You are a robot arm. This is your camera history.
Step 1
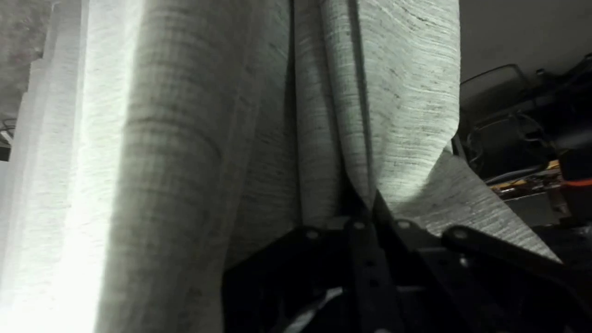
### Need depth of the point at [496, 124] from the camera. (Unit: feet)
approx. 11.2 feet

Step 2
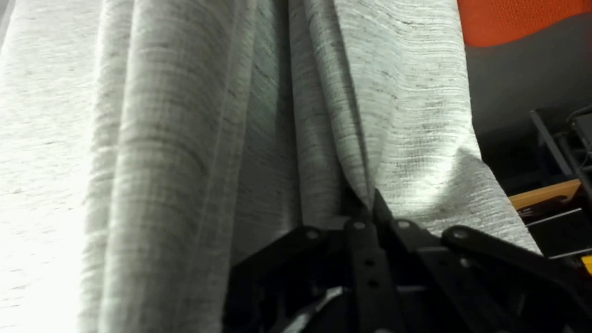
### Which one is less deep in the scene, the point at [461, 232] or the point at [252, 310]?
the point at [252, 310]

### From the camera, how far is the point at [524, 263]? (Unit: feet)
approx. 0.3 feet

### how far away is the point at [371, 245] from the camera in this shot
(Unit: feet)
approx. 0.4 feet

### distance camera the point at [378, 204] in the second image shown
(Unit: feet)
approx. 0.5 feet

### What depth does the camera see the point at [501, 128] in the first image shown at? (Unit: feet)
approx. 11.1 feet

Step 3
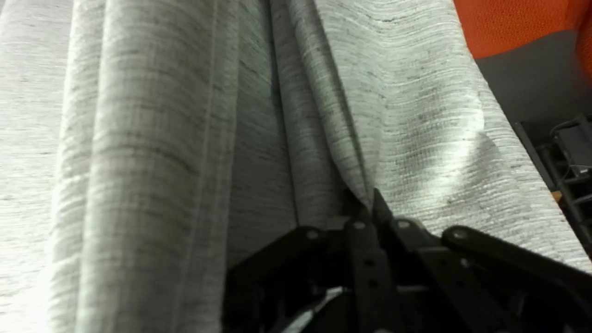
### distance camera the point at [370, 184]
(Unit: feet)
approx. 0.5 feet

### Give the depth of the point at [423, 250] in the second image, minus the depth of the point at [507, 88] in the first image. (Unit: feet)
-11.1 feet

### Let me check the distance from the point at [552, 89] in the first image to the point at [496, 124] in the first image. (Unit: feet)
approx. 2.2 feet

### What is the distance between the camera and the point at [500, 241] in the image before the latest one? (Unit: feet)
approx. 0.4 feet

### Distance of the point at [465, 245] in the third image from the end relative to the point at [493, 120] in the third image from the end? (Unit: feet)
approx. 12.9 feet

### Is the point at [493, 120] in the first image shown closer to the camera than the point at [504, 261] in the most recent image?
no

